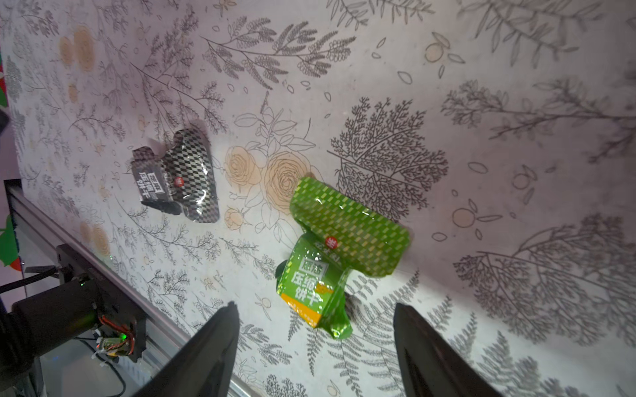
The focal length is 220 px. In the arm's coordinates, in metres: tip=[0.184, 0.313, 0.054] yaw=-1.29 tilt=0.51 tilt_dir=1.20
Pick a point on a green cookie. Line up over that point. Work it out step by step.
Green cookie: at (343, 247)
Going straight down, the gripper lands at: (335, 288)
Offset right in the picture ≈ 0.001 m
Offset up in the picture ≈ 0.019 m
Picture right, in the arm's axes = (cos(yaw), sin(yaw)) = (cos(-1.29), sin(-1.29)) = (0.277, -0.961)
Picture up, in the arm's axes = (-sin(yaw), cos(yaw)) = (0.961, 0.277)
Move = offset right × picture right + offset up × picture up = 0.001 × (0.277, -0.961) + 0.019 × (0.961, 0.277) = (0.019, 0.004) m
Goal = tip + move = (0.184, 0.313) + (0.019, 0.004) = (0.203, 0.317) m
Distance to move = √(0.019² + 0.004²) = 0.019 m
Already lined up (within 0.02 m)? 0.019 < 0.02, so yes
